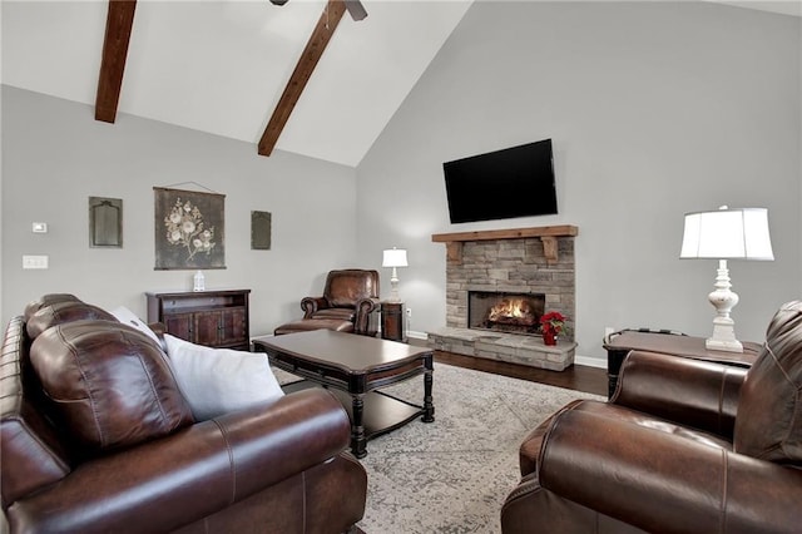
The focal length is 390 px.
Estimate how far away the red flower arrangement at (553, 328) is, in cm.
406.6
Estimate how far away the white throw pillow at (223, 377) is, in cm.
126.1
